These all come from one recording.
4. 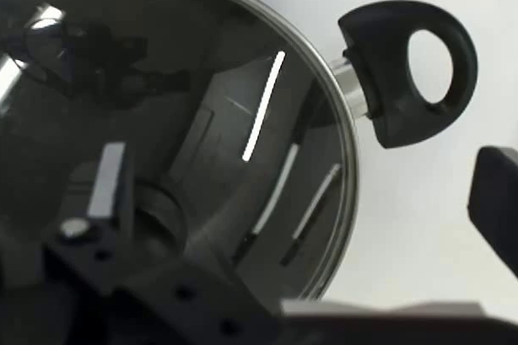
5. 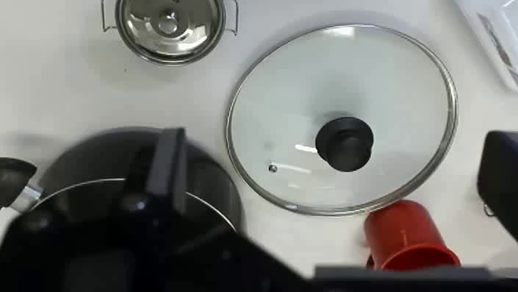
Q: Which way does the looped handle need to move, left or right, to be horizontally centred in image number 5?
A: right
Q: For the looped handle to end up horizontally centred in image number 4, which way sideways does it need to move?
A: left
